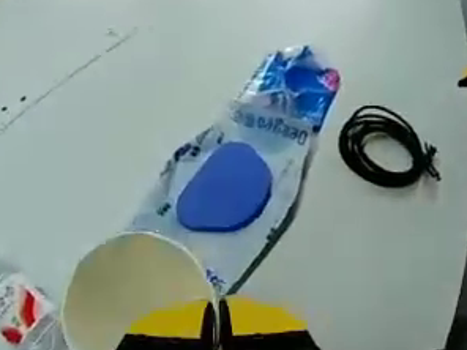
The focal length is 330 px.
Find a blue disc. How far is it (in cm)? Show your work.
Location: (229, 185)
Endpoints: (200, 169), (253, 222)
Size in pixels = √((253 − 200)² + (222 − 169)²) = 75 px
Physical size ≈ 7.4 cm
Depth = focal length × physical size / size in pixels = 330 × 7.4 / 75 = 32.6 cm
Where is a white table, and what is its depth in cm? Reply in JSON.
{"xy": [18, 30], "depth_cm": 58.6}
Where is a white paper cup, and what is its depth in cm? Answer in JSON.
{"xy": [128, 286], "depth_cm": 12.9}
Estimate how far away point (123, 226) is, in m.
0.304
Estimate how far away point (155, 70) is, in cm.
46.4
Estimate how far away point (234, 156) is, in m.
0.341
